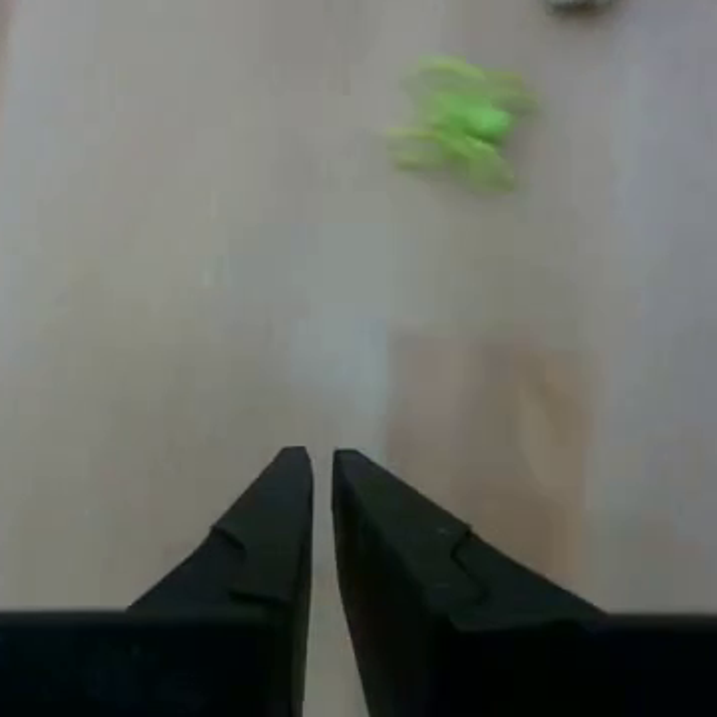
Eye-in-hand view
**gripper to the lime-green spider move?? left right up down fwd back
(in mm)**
Roughly 31 millimeters to the right, 57 millimeters up and 49 millimeters forward.

